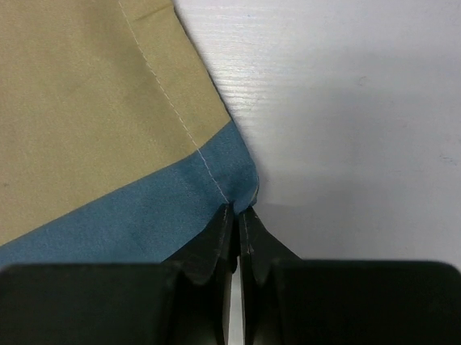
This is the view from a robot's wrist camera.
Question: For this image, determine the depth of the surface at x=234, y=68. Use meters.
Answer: 0.147

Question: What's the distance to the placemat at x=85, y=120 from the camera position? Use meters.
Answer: 0.151

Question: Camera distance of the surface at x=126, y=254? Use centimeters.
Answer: 15.6

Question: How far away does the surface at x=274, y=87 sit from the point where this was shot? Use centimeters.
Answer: 14.6

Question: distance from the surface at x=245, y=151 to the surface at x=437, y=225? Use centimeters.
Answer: 9.6

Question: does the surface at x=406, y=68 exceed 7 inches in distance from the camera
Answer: nope

